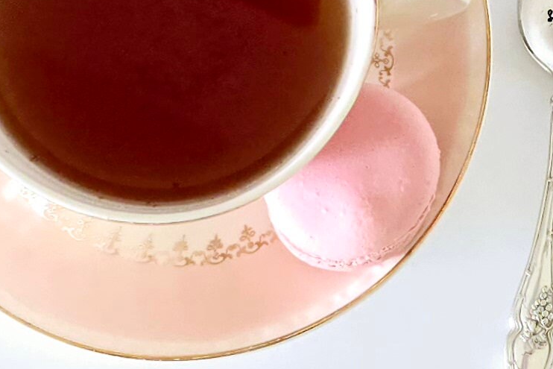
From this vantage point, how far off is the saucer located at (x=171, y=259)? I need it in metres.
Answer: 0.322
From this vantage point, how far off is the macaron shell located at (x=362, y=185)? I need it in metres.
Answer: 0.307
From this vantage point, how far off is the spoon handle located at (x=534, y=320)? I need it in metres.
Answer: 0.334
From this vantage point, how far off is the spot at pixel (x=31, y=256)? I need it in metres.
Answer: 0.317
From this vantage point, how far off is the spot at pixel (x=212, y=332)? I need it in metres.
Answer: 0.315
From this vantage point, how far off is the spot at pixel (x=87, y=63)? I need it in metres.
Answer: 0.303
